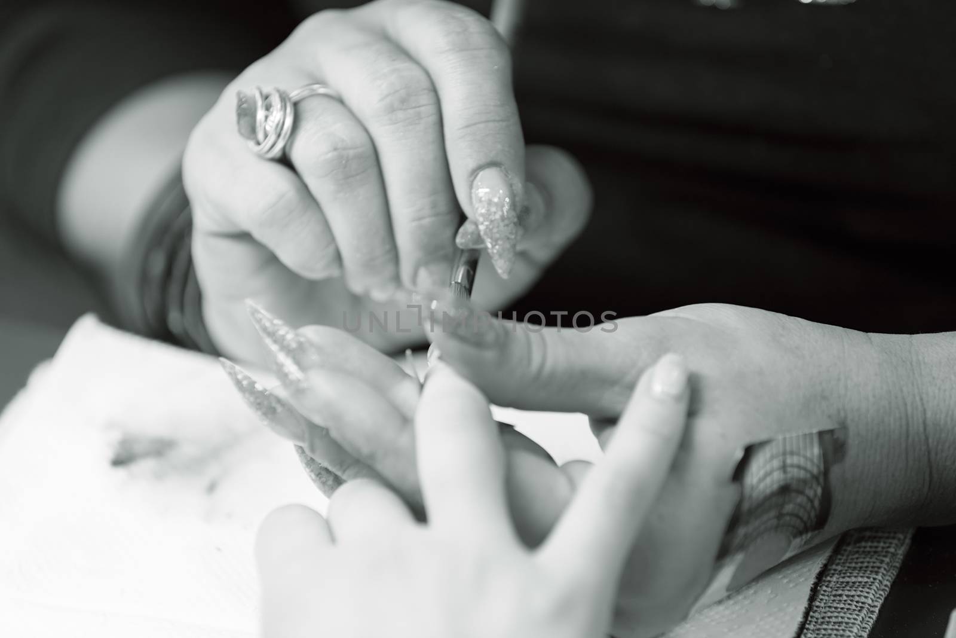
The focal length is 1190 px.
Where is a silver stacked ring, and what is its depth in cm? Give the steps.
Position in the image: (272, 116)
Endpoints: (244, 137), (324, 84)
Size in pixels = √((324 − 244)² + (137 − 84)²) = 96 px
True size ≈ 2.4 cm
Depth = focal length × true size ÷ size in pixels = 1190 × 2.4 ÷ 96 = 29.8 cm
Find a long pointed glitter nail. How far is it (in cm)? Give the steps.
Position in the image: (496, 216)
Endpoints: (489, 167), (506, 277)
Size in pixels = √((506 − 489)² + (277 − 167)²) = 111 px
True size ≈ 2.7 cm
Depth = focal length × true size ÷ size in pixels = 1190 × 2.7 ÷ 111 = 28.9 cm
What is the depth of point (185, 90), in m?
0.42
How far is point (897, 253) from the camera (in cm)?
38.2
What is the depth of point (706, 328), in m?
0.26
